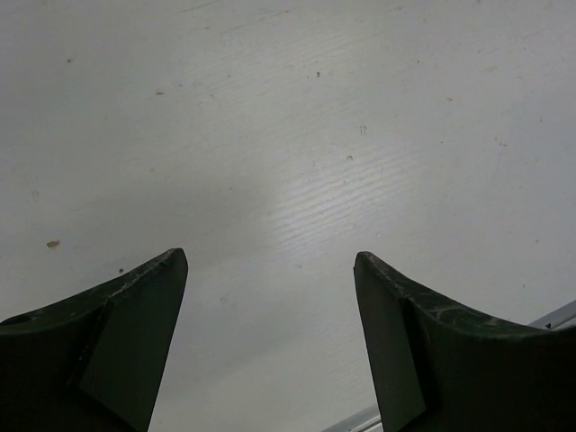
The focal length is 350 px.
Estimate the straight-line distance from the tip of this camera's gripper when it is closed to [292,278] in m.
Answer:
0.092

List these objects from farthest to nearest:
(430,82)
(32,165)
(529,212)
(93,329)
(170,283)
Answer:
(529,212) > (430,82) > (32,165) > (170,283) > (93,329)

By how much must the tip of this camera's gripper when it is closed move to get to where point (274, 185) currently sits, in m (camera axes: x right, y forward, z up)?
(0.001, 0.073, 0.038)

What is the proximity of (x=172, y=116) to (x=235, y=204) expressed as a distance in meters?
0.063

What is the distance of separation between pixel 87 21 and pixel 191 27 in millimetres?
53

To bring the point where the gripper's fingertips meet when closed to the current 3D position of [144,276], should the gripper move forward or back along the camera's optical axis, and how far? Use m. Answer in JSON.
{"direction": "back", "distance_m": 0.040}

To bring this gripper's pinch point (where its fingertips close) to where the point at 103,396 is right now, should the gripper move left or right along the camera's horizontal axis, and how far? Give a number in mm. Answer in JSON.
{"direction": "left", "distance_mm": 37}

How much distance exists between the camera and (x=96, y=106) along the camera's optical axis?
0.631 feet

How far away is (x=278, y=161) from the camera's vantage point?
220 mm

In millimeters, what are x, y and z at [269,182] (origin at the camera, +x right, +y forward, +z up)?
(-7, 222, 23)

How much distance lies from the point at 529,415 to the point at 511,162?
259mm

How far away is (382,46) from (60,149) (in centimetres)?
20.0

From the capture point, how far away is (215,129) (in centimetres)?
20.9

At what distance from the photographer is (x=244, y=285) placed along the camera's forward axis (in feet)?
0.758

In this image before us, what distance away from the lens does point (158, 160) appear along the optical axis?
0.205 meters

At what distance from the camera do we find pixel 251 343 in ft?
0.789

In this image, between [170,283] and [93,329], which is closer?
[93,329]

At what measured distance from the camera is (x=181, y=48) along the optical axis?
196 mm

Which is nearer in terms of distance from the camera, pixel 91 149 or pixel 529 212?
pixel 91 149

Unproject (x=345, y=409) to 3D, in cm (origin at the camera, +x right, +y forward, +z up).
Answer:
(4.9, 26.9, -14.6)

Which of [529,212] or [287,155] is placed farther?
[529,212]

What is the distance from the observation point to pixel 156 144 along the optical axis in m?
0.203

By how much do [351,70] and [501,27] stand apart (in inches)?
4.42

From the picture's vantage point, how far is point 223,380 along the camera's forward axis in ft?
0.792

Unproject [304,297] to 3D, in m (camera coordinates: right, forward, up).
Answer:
(0.016, 0.243, -0.054)

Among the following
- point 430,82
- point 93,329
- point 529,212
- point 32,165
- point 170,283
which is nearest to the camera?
point 93,329

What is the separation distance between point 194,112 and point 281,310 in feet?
0.456
